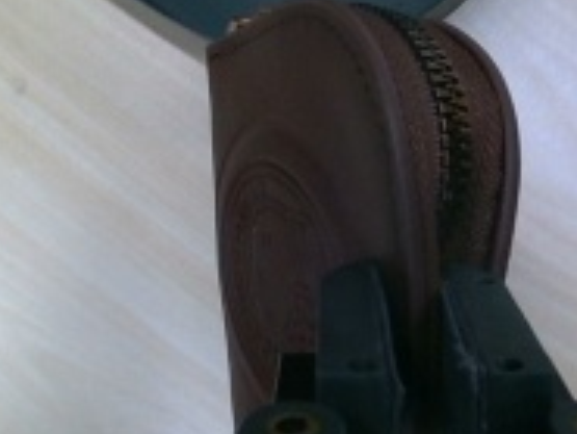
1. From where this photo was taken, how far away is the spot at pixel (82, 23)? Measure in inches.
9.7
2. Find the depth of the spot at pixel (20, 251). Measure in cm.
25.8
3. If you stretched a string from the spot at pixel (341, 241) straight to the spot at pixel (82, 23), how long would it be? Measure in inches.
6.8
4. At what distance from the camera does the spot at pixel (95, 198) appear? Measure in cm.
25.1
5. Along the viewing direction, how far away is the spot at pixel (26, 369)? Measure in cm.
26.1
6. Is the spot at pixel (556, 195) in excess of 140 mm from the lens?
Yes.
